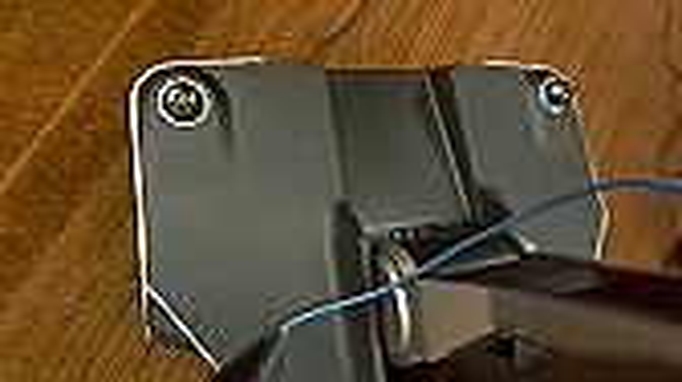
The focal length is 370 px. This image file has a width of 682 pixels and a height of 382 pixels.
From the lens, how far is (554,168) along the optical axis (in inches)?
22.08

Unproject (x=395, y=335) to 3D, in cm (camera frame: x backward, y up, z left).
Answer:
(-36.6, -14.4, -5.5)

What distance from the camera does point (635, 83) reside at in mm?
1088

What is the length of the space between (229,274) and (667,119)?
136.8cm

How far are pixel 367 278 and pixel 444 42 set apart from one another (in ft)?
2.258

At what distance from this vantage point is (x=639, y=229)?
1.057 metres

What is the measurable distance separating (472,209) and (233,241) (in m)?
0.328

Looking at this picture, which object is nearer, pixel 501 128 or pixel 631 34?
pixel 501 128

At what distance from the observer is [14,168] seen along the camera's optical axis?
0.595 metres

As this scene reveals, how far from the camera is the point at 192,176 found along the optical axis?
1.309ft

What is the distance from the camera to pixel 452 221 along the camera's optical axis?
51.5 cm

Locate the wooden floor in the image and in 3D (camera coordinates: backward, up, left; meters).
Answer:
(62, 123), at (-0.620, 0.113, 0.468)

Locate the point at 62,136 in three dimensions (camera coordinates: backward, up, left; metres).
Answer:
(-0.618, 0.092, 0.467)

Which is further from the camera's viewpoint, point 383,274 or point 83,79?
point 83,79

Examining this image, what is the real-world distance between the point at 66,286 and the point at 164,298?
354 millimetres

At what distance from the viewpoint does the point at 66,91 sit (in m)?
0.625

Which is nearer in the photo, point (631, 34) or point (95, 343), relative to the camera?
point (95, 343)

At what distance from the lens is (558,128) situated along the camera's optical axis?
57.2cm
